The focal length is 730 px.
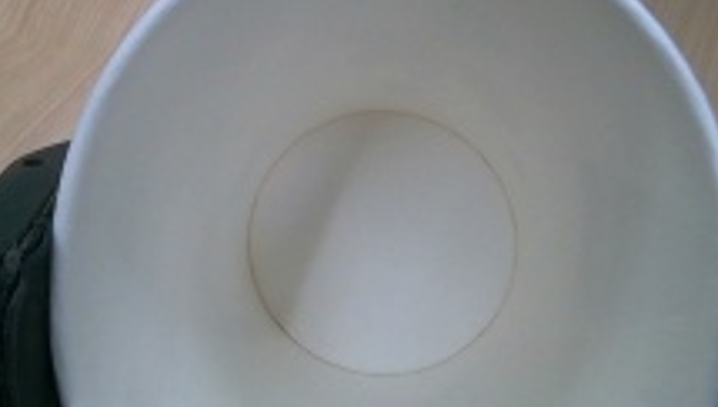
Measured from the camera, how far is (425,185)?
0.12 m

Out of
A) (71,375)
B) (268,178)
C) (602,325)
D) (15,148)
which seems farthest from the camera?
(15,148)

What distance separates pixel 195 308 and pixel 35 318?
3.1 centimetres

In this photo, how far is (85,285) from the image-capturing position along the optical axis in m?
0.08

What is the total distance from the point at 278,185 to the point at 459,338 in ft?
0.13

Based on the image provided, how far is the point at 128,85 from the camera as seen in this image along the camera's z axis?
7.4 cm

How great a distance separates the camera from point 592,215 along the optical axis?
0.318 feet

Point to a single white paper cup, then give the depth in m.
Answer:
(385, 261), 0.127 m

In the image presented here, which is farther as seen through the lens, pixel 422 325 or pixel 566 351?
pixel 422 325

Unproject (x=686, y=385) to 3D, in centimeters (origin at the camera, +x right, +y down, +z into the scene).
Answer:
(3.4, 1.9, 8.1)

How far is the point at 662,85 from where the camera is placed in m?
0.08

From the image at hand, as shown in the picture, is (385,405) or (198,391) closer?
(198,391)

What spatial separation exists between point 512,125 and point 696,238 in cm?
3.1

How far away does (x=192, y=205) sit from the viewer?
0.320 ft

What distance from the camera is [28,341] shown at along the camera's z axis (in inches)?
2.76

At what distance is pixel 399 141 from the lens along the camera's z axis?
0.405ft

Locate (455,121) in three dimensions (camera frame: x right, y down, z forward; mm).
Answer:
(15, -13, 117)
